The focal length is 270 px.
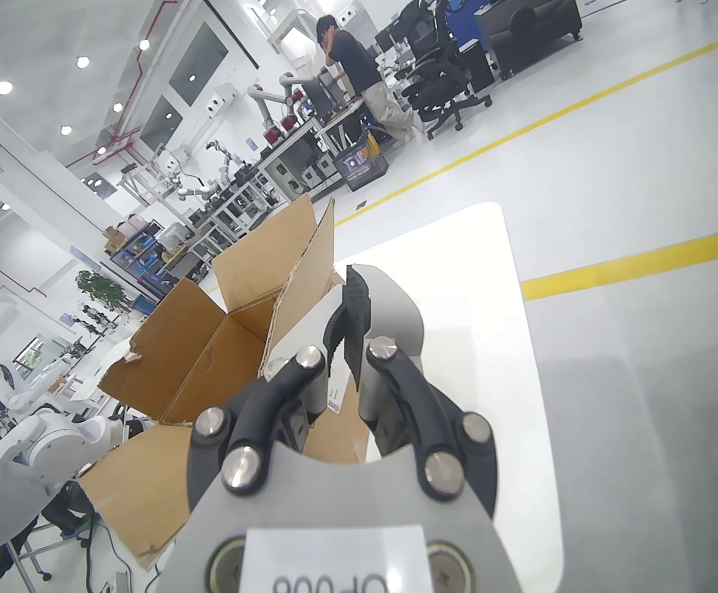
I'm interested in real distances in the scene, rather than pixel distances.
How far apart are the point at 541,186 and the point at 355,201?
72.64 inches

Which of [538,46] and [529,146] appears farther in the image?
[538,46]

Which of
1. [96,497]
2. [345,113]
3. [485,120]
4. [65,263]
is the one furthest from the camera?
[65,263]

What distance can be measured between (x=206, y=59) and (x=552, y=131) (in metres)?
5.902

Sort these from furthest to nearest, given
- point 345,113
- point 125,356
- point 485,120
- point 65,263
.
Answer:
1. point 65,263
2. point 345,113
3. point 485,120
4. point 125,356

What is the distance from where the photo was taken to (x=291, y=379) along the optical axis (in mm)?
80

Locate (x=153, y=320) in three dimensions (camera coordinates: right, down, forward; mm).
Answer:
(-339, 58, 464)

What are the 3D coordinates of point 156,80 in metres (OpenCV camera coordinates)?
(-3.697, -4.019, 4.907)

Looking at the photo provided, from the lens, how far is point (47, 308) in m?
4.070

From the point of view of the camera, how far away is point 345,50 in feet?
7.586

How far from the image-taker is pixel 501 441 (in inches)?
10.42

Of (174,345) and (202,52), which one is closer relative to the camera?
(174,345)

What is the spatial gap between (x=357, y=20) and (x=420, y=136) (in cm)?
266.4

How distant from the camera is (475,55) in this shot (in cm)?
266.0

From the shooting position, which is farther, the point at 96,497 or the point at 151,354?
the point at 151,354

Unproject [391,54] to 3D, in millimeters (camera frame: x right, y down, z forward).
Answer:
(603, -3189, 3522)

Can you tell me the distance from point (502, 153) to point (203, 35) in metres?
5.685

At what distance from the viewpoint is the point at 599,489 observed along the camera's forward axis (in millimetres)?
577

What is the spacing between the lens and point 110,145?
5549 millimetres

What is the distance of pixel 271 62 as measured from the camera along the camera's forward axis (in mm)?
4484

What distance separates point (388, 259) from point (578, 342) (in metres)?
0.727

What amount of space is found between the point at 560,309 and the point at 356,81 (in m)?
2.696

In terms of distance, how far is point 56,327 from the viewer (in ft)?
13.519
